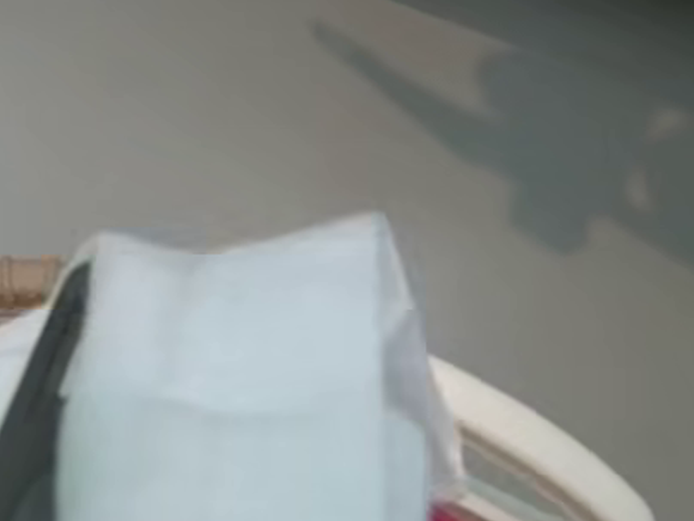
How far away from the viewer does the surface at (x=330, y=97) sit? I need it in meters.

0.379 meters

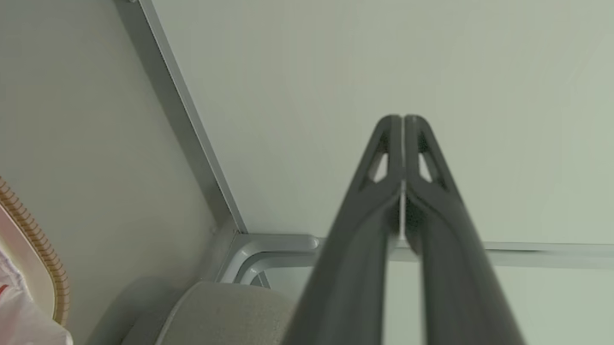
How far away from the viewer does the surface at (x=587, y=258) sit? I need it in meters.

0.800 meters

